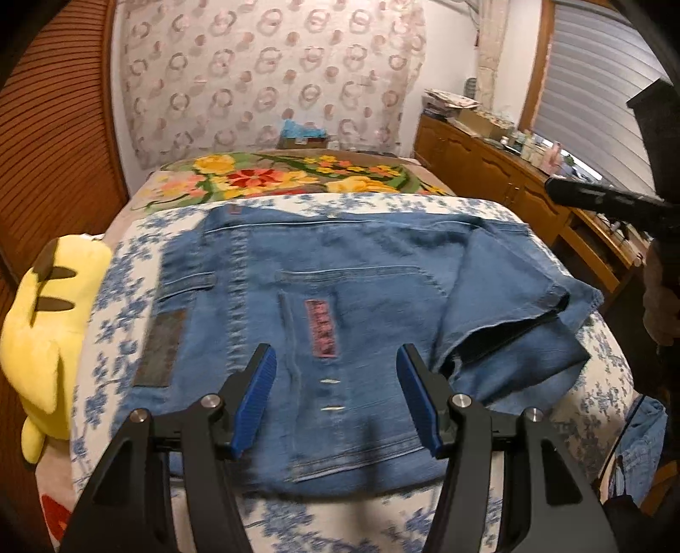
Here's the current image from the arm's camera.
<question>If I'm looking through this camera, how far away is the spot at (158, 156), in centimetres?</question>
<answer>The spot at (158, 156) is at a depth of 146.1 centimetres.</answer>
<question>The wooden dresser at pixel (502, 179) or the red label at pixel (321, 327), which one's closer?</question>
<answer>Between the red label at pixel (321, 327) and the wooden dresser at pixel (502, 179), the lens is nearest to the red label.</answer>
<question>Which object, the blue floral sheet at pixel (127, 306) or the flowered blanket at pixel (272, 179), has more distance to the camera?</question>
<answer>Looking at the blue floral sheet at pixel (127, 306) and the flowered blanket at pixel (272, 179), the one further back is the flowered blanket.</answer>
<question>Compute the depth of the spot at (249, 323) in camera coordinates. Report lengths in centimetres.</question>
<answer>The spot at (249, 323) has a depth from the camera of 17.1 centimetres.</answer>
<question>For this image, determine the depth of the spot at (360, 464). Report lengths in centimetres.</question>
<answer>Seen from the camera, the spot at (360, 464) lies at a depth of 11.5 centimetres.</answer>
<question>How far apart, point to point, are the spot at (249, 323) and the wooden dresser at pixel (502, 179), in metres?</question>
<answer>The actual distance between the spot at (249, 323) and the wooden dresser at pixel (502, 179) is close to 1.628 metres.</answer>
